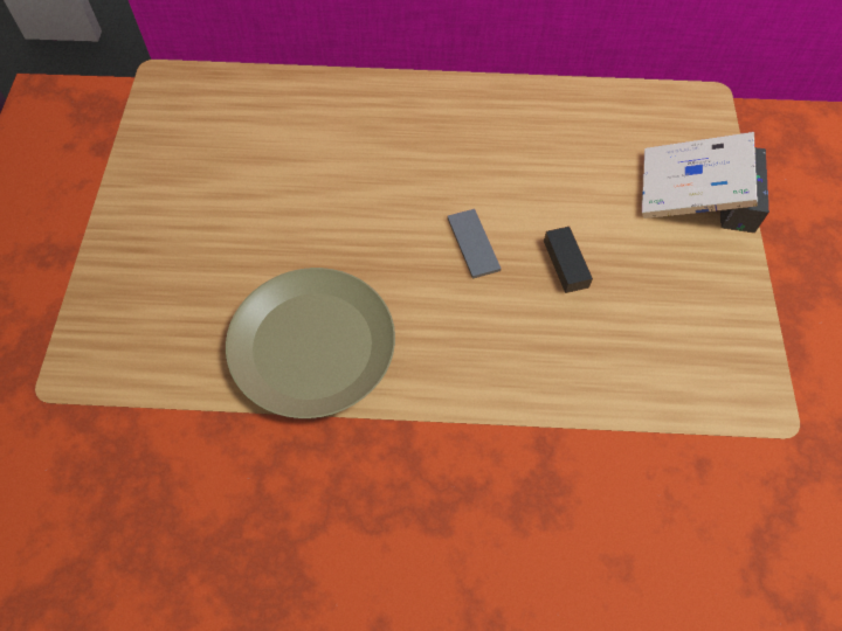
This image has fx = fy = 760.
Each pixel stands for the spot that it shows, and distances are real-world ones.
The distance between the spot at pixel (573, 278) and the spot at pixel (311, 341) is 0.227 m.
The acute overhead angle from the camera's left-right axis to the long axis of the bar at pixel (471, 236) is 72 degrees.
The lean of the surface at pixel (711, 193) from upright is 66 degrees.
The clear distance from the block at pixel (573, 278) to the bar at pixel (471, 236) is 0.047 m.
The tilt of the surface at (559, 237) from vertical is 90 degrees.
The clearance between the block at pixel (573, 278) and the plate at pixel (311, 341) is 0.152 m.
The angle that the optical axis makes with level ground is 61 degrees.
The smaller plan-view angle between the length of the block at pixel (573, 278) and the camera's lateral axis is 75 degrees.
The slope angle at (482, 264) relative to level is 0 degrees.
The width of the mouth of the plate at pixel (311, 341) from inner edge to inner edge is 0.135 m.
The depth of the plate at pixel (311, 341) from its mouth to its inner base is 0.010 m.
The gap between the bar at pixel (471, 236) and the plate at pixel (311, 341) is 0.082 m.
